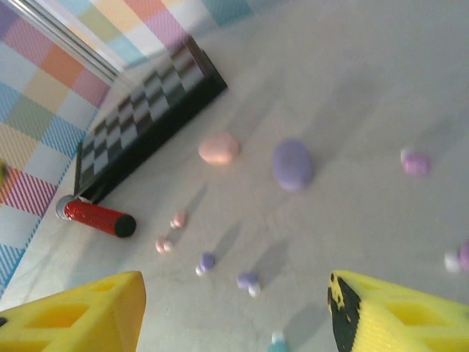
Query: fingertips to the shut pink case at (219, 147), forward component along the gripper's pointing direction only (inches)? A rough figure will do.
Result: 12
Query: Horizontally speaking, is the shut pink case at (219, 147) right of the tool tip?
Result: Nope.
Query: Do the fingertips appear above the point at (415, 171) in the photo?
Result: Nope.
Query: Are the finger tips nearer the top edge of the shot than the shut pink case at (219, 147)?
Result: Nope.
